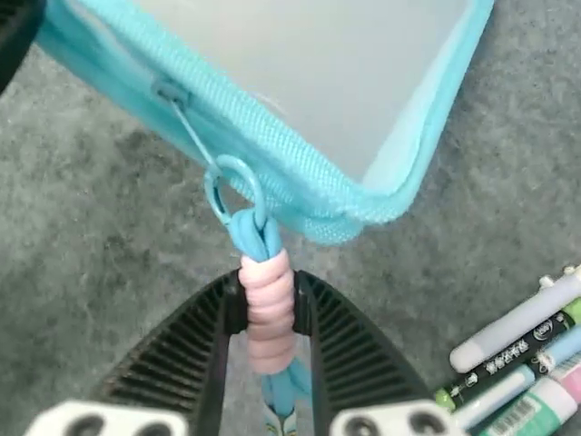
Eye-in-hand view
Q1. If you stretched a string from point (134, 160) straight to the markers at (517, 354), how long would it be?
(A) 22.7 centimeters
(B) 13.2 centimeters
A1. (A) 22.7 centimeters

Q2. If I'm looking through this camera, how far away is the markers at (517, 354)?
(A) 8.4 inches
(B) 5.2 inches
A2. (A) 8.4 inches

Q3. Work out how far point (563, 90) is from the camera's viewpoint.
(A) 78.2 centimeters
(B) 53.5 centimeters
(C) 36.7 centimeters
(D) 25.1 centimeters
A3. (D) 25.1 centimeters

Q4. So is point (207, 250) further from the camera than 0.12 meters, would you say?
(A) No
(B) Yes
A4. (B) Yes

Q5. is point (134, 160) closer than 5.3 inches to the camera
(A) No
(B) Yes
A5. (A) No

